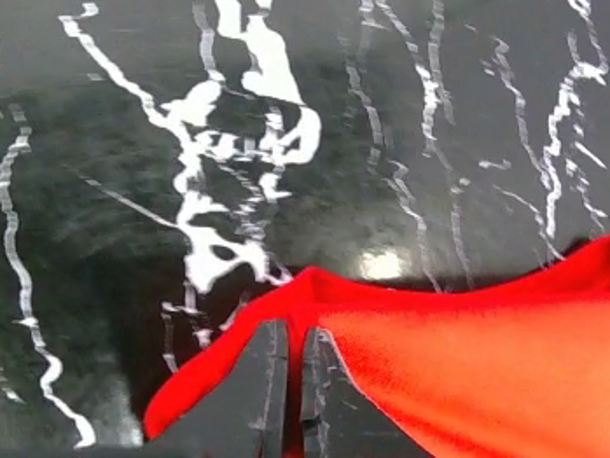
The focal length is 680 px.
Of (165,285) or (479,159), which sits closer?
(165,285)

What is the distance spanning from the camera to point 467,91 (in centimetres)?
27.2

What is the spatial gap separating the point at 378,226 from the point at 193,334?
79mm

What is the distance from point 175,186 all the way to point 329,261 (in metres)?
0.061

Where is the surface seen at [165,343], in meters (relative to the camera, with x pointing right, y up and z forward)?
(-0.046, -0.037, 0.221)

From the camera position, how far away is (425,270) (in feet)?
0.858

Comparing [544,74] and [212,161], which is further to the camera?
[544,74]

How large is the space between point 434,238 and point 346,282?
0.148 ft

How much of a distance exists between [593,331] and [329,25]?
0.454ft

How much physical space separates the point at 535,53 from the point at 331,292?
0.139 meters

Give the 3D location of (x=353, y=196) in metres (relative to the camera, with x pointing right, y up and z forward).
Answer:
(0.018, 0.012, 0.250)

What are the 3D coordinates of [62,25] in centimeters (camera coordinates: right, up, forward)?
(-7.5, 6.3, 21.2)

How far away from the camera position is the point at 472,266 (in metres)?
0.270

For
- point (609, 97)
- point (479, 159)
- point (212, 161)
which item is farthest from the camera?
point (609, 97)

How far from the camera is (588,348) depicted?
208 millimetres

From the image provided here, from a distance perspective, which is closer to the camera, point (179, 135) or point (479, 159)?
point (179, 135)

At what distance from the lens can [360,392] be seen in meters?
0.104

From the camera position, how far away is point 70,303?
0.689 ft

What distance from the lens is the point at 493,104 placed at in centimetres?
27.7

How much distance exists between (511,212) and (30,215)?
7.17 inches

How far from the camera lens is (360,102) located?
0.253 metres

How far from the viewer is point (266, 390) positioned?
10.5 centimetres

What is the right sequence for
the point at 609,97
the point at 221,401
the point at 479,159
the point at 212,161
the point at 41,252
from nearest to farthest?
the point at 221,401, the point at 41,252, the point at 212,161, the point at 479,159, the point at 609,97
